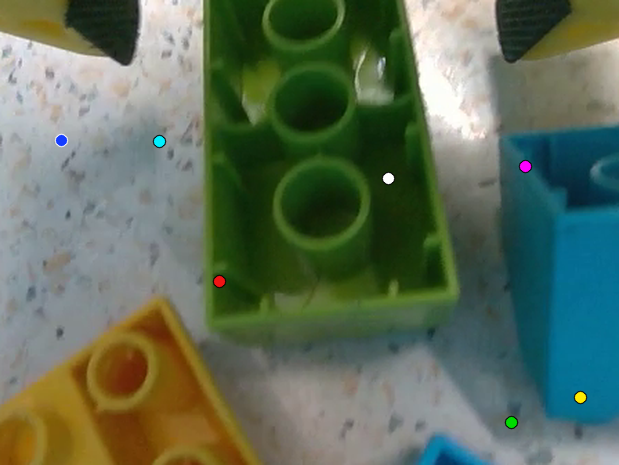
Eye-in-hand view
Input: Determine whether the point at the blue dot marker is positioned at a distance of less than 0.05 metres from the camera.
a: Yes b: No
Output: b
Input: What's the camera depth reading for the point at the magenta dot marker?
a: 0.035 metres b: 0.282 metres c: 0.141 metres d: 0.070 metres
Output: d
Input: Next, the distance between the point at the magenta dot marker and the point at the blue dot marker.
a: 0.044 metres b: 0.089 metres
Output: b
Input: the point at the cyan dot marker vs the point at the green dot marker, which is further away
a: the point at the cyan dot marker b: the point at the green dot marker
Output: a
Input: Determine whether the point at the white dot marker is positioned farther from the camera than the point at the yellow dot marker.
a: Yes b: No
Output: a
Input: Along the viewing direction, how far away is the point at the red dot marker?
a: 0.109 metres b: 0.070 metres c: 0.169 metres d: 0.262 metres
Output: b
